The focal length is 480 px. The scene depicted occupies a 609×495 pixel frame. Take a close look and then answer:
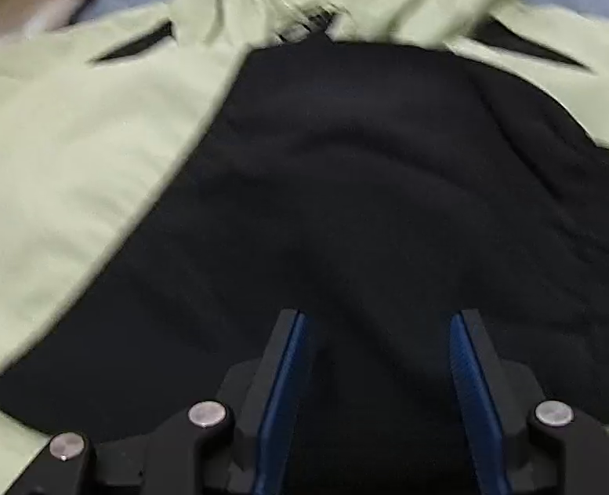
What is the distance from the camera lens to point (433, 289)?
145mm

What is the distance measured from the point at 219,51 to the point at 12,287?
0.511 feet

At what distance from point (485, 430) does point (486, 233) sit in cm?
8.5

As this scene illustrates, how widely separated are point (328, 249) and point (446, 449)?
74mm

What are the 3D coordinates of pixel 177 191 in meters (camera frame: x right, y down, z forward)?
(-0.052, -0.022, 0.188)

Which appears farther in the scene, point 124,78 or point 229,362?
point 124,78

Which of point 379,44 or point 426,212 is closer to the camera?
point 426,212

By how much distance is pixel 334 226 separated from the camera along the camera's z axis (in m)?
0.161

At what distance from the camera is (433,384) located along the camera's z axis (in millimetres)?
135

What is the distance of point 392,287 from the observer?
0.149 metres

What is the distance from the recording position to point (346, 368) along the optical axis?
14.6 cm

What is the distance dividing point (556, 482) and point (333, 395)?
0.087 meters

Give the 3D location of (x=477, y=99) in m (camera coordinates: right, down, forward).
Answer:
(0.068, -0.058, 0.174)

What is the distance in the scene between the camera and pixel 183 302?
6.59 inches

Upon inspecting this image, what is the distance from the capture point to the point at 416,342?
142 millimetres

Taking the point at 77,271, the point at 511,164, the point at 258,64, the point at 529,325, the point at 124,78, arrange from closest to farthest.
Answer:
the point at 529,325 < the point at 511,164 < the point at 77,271 < the point at 258,64 < the point at 124,78

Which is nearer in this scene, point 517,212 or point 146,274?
point 517,212

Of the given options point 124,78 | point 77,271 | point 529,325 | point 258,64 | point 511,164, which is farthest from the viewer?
point 124,78

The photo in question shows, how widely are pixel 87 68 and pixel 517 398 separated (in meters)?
0.293

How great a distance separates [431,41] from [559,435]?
19.1 centimetres

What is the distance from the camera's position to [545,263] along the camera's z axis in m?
0.143

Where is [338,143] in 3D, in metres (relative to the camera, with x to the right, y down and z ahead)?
(0.013, -0.039, 0.178)

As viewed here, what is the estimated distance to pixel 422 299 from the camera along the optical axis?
0.476 ft
